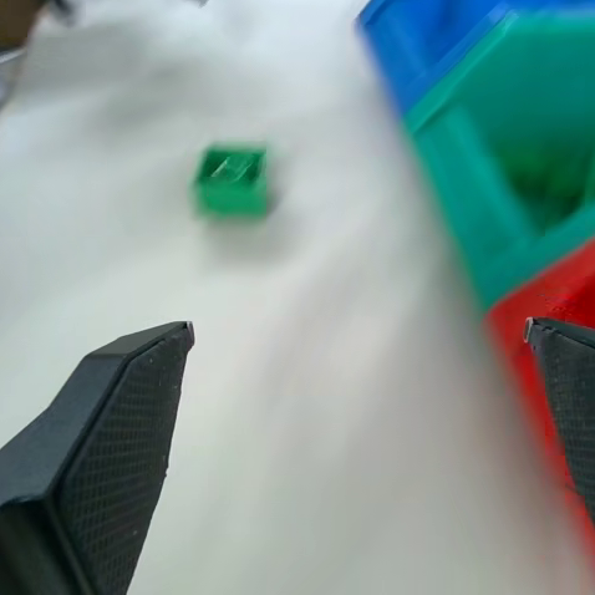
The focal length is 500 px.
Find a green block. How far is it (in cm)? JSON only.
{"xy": [230, 177], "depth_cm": 23.5}
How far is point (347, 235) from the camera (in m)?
0.24
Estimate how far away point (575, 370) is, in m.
0.08
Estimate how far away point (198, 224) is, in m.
0.25
